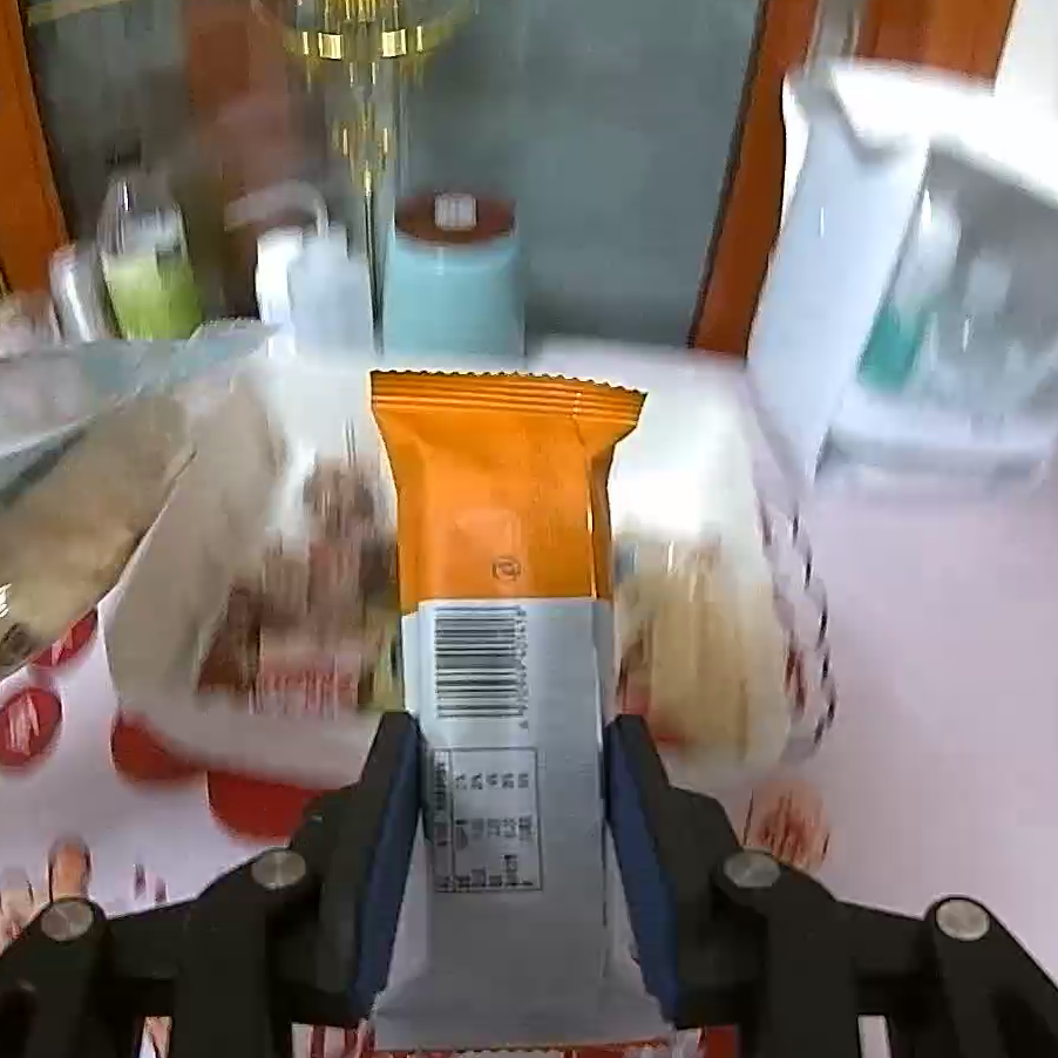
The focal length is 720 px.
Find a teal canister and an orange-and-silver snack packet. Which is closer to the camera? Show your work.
Teal canister: pixel (453, 265), depth ≈ 45.5 cm
Orange-and-silver snack packet: pixel (499, 461), depth ≈ 12.5 cm
Compare the depths: 12.5 < 45.5
Answer: orange-and-silver snack packet
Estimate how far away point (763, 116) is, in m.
0.447
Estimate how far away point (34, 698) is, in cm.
35.6
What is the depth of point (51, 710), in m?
0.353
